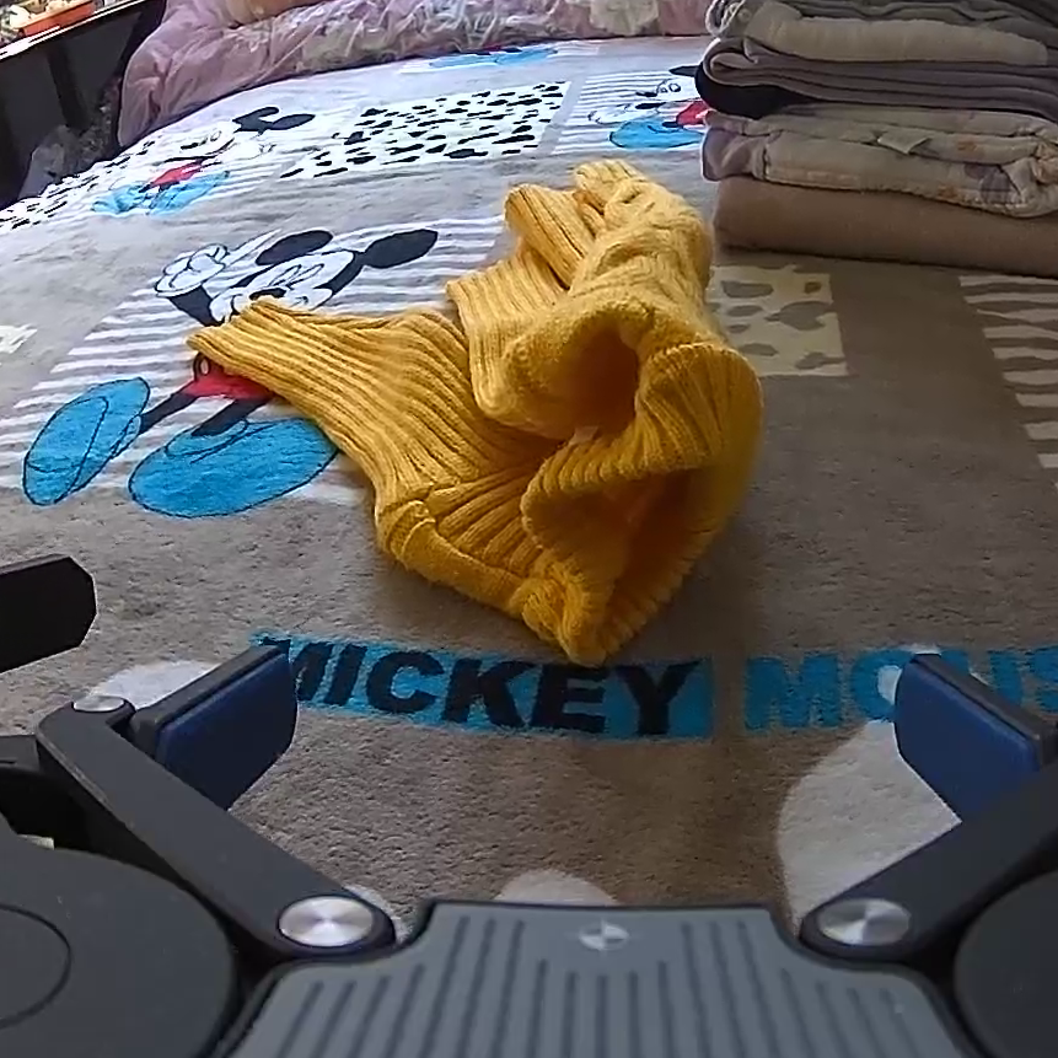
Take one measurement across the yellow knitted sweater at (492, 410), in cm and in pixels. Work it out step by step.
Real size ≈ 18.7 cm
Edge pixels: (376, 520), (698, 217)
Apparent size = √((698 − 376)² + (520 − 217)²) = 442 px
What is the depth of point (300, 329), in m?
0.52
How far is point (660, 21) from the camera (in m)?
1.26
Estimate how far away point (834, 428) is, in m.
0.41
